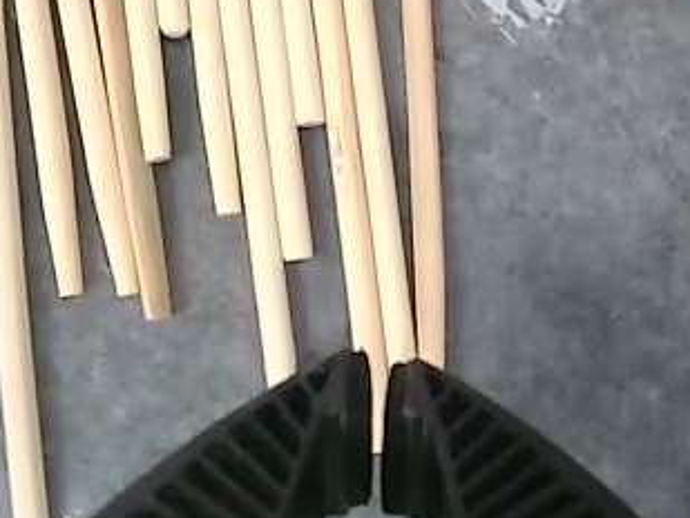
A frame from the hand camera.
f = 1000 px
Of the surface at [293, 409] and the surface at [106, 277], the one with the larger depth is the surface at [106, 277].
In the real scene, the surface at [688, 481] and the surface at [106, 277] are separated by 0.113 m, point to point.
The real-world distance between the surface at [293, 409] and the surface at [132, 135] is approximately 0.083 m.
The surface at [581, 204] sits 0.188 m from the camera.
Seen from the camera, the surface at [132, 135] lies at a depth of 0.187 m.
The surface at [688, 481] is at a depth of 0.183 m.
